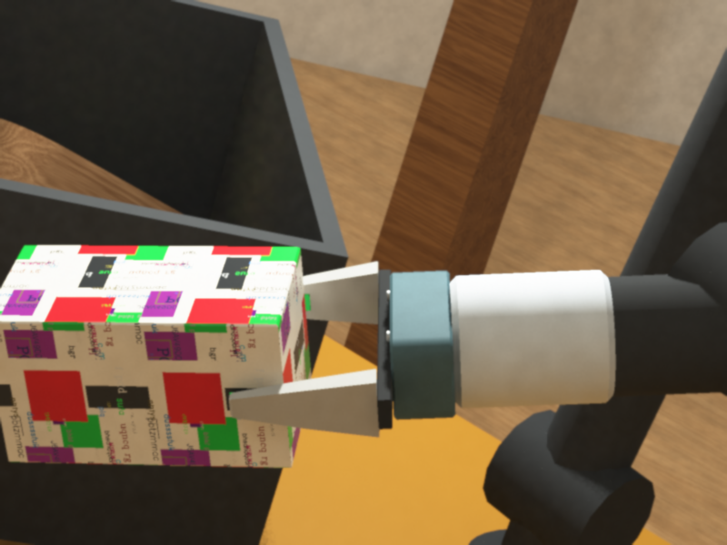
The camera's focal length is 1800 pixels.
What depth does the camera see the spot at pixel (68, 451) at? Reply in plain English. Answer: The spot at pixel (68, 451) sits about 0.803 meters away.
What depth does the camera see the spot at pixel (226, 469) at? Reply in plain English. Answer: The spot at pixel (226, 469) sits about 1.046 meters away.
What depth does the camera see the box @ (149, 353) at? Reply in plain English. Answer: The box @ (149, 353) sits about 0.770 meters away.
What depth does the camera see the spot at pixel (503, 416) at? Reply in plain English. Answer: The spot at pixel (503, 416) sits about 3.044 meters away.
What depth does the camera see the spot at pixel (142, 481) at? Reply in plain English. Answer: The spot at pixel (142, 481) sits about 1.042 meters away.
